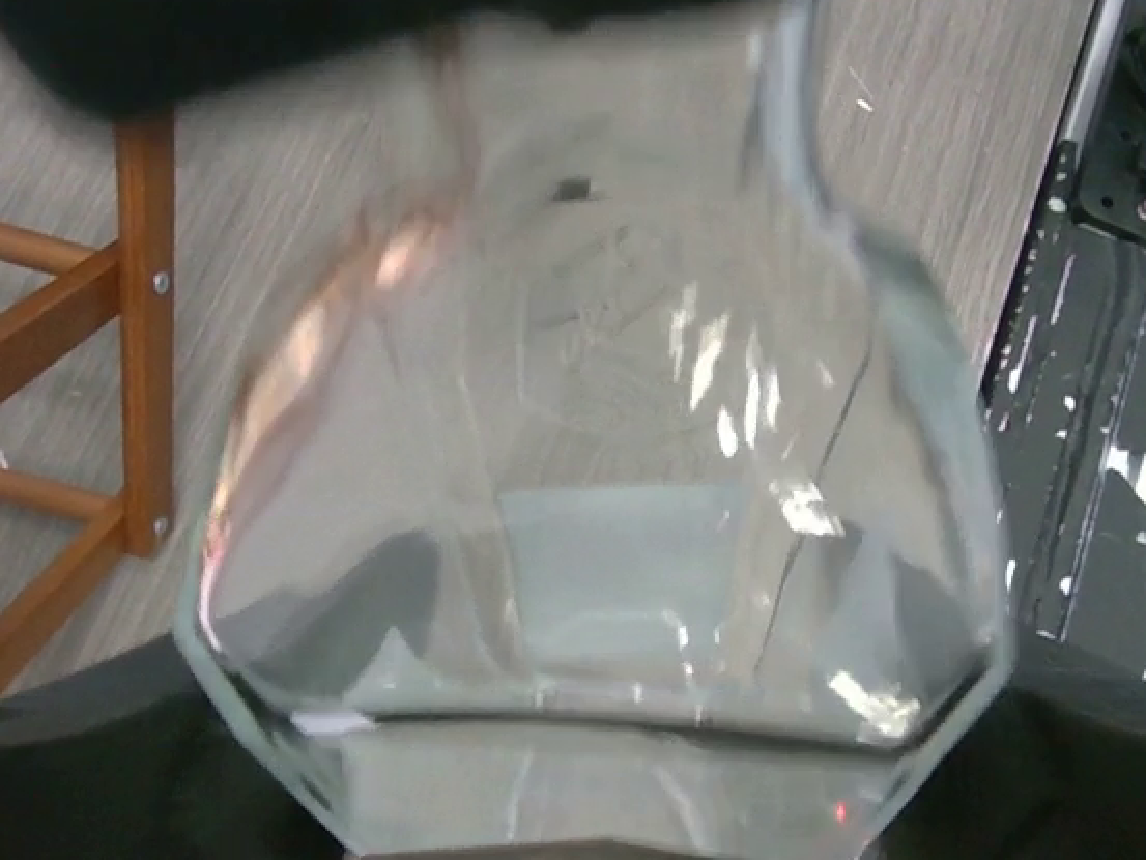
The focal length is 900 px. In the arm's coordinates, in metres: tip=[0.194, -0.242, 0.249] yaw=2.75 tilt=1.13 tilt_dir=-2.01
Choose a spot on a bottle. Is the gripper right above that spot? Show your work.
Bottle: pixel (595, 639)
Spot straight below the gripper: (574, 625)
Error right in the image ≈ -0.007 m (measured parallel to the ground, though from here the point appears right of the landing spot)
Error up in the image ≈ -0.018 m
Image right, in the arm's axes = (cos(yaw), sin(yaw)) = (cos(2.75), sin(2.75)) = (-0.924, 0.382)
Image up, in the arm's axes = (-sin(yaw), cos(yaw)) = (-0.382, -0.924)
Move = error right * image right + error up * image up = -0.007 * (-0.924, 0.382) + (-0.018) * (-0.382, -0.924) = (0.013, 0.014) m
New position = tip + move = (0.194, -0.242) + (0.013, 0.014) = (0.207, -0.228) m
Length of the move = sqrt(0.013^2 + 0.014^2) = 0.019 m
Lined up (within 0.02 m)? 0.019 < 0.02, so yes
